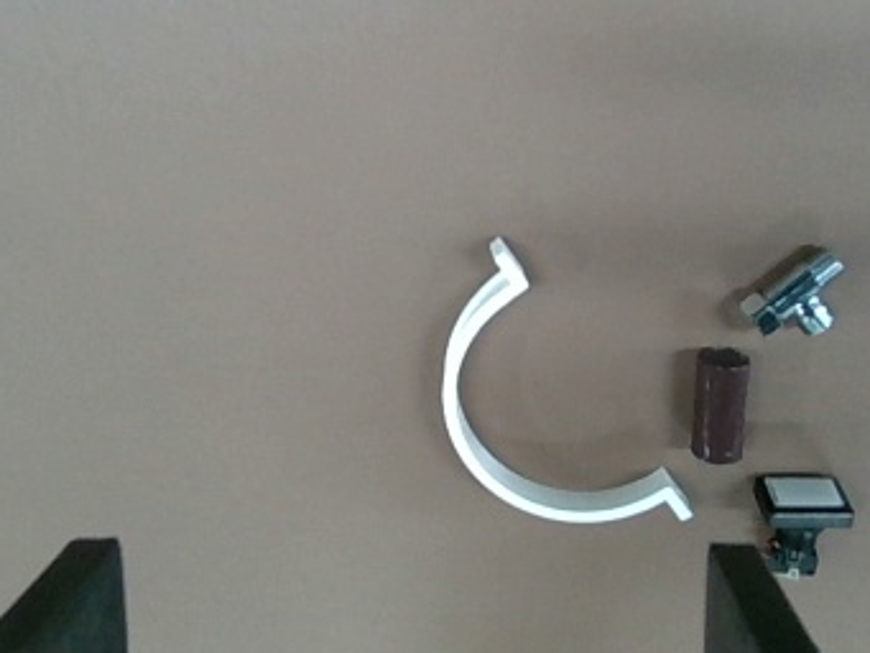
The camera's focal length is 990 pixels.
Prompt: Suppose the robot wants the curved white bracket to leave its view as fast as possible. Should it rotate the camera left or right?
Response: left

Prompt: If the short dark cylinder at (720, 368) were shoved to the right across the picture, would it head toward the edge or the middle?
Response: the edge

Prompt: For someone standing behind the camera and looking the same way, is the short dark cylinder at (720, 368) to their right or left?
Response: right

